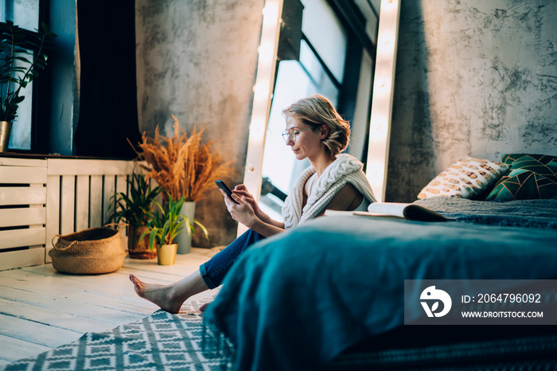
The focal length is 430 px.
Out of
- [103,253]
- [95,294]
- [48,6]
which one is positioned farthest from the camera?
[48,6]

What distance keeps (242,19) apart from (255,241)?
2.42 metres

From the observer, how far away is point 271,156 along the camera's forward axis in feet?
10.5

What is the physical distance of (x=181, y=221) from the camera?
3.17 meters

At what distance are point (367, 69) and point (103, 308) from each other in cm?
220

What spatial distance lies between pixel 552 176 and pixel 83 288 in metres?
2.62

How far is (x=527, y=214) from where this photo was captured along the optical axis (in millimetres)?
1532

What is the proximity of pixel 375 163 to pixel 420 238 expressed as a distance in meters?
2.05

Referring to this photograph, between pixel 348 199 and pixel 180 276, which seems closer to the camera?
pixel 348 199

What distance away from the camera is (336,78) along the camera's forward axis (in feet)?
9.82

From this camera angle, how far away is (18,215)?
2791 mm

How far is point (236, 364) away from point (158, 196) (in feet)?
10.3

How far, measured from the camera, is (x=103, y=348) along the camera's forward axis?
1.58 meters

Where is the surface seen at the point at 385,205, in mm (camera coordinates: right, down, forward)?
(325, 59, 1294)

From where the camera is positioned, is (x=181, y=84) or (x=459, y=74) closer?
(x=459, y=74)

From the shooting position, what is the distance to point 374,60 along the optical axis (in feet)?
9.64

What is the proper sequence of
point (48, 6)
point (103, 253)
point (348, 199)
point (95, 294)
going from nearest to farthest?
point (348, 199) < point (95, 294) < point (103, 253) < point (48, 6)

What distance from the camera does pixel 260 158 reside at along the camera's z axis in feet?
10.6

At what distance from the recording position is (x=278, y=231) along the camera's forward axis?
1.74 m

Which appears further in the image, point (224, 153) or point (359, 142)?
point (224, 153)

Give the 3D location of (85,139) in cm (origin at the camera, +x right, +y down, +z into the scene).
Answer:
(-153, -36, 338)

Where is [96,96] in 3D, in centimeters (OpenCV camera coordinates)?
(-146, -71, 343)

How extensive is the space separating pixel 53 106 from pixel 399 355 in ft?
11.6
